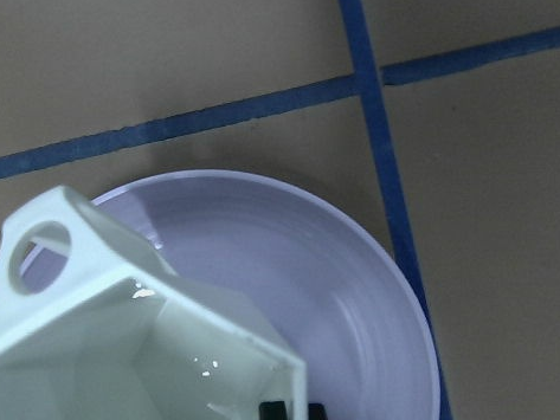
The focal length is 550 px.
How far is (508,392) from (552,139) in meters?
0.12

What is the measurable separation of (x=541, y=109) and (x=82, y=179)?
21.5 centimetres

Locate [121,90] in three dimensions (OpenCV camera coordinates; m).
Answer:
(-0.073, -0.055, 0.252)

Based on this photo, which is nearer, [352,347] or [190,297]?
[190,297]

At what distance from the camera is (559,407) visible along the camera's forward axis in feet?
0.87

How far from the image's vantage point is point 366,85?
0.26m

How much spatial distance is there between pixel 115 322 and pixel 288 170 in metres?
0.11

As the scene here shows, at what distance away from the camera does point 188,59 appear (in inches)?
9.94

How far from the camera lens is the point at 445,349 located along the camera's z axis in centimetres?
26.2

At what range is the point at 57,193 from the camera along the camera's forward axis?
0.16 meters

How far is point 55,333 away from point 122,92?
5.63 inches

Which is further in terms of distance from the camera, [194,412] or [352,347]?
[352,347]

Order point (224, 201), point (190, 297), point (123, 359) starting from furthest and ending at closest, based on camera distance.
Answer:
point (224, 201)
point (123, 359)
point (190, 297)

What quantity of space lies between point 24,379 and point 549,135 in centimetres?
24.0

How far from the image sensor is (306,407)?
0.14 meters

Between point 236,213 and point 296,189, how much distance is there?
32 mm

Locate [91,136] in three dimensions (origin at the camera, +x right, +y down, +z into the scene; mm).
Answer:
(-87, -34, 252)

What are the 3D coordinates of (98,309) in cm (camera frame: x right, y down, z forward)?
(-5.0, 2.7, 14.8)

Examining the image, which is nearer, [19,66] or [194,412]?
[194,412]

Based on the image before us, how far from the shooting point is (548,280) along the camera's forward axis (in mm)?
262

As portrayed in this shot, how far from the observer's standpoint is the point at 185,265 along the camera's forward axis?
0.25m

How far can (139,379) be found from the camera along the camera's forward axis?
209 mm

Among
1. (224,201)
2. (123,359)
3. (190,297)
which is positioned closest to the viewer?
(190,297)
